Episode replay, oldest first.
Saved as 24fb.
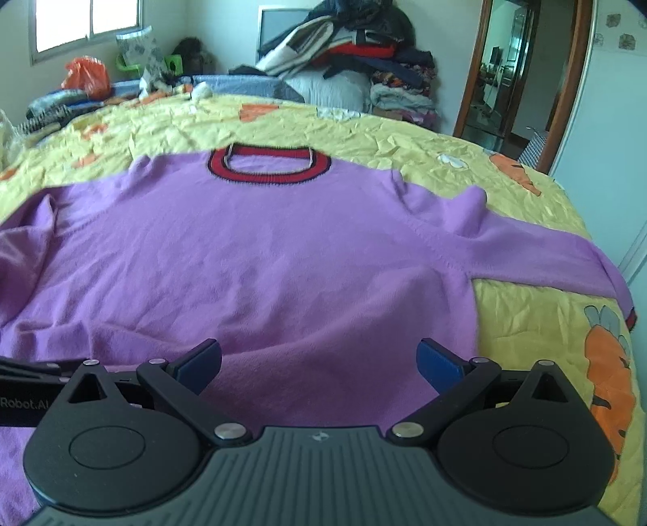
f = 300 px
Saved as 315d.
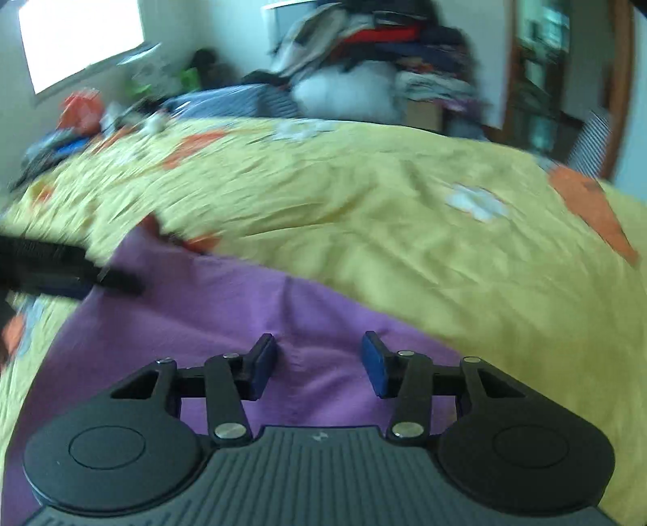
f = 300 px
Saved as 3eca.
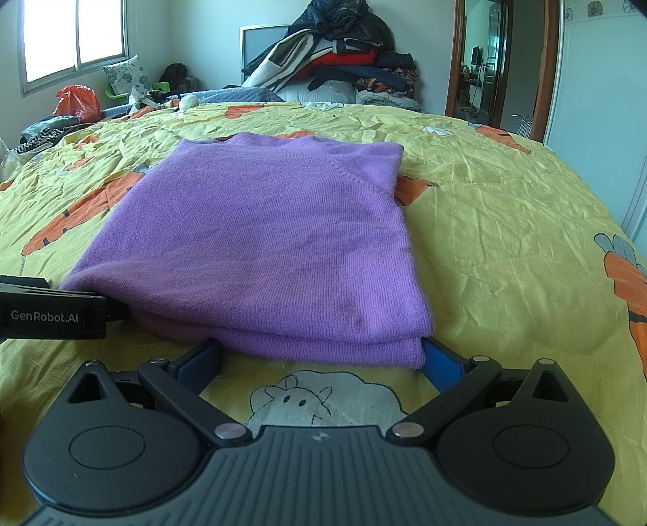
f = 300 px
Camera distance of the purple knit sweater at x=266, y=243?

19.1 cm

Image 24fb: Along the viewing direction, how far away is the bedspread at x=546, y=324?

23.8 cm

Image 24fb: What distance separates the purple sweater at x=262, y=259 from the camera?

27.4 cm

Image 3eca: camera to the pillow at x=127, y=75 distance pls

174.9 cm

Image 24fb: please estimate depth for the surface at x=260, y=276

25.9 cm

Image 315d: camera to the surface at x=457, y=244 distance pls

21.4 cm

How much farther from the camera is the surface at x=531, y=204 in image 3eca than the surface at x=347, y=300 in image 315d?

10.7 cm

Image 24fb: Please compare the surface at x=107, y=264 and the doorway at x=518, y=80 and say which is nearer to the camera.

the surface at x=107, y=264

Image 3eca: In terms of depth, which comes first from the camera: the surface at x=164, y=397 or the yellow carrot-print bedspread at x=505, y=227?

the surface at x=164, y=397

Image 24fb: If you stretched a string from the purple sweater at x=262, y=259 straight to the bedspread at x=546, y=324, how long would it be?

28.9 cm

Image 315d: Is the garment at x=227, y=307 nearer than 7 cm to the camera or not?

nope

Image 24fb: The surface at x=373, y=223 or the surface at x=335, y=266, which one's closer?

the surface at x=335, y=266

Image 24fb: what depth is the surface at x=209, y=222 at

30.8 cm

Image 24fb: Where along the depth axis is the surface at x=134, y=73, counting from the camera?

164.7 cm

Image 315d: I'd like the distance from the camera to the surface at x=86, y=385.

12.3 cm

